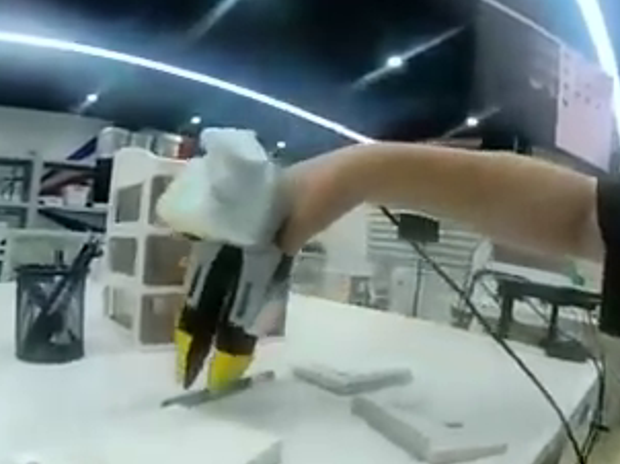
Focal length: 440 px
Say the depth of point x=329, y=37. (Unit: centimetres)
It's roughly 349.8 centimetres from the lens.

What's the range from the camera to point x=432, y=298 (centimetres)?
That's 502.5 centimetres.

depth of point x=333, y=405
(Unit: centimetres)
Its depth is about 35.8 centimetres.

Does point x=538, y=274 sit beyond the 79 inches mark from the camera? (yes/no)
No

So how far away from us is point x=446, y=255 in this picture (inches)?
Depth: 208.1 inches.

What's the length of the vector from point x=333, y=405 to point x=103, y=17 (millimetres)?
Best guess: 3716 millimetres.

